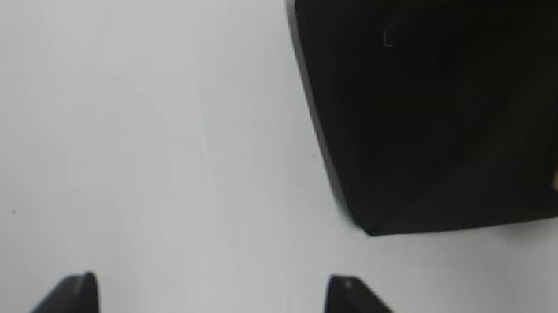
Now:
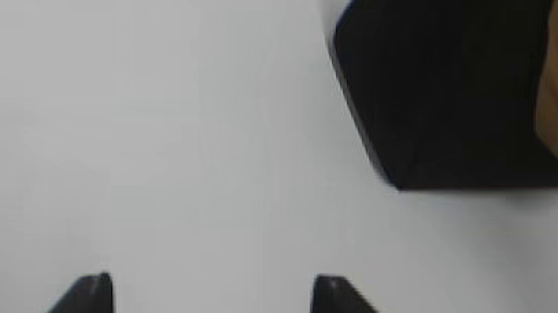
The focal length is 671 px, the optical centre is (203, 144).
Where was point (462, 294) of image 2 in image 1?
out of view
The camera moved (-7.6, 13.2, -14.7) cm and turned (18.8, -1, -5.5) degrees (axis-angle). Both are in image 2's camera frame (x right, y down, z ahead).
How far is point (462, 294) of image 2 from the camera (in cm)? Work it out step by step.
Same point in image 1: out of view, so can't triangulate
Depth by eye ≈ 37.6 cm
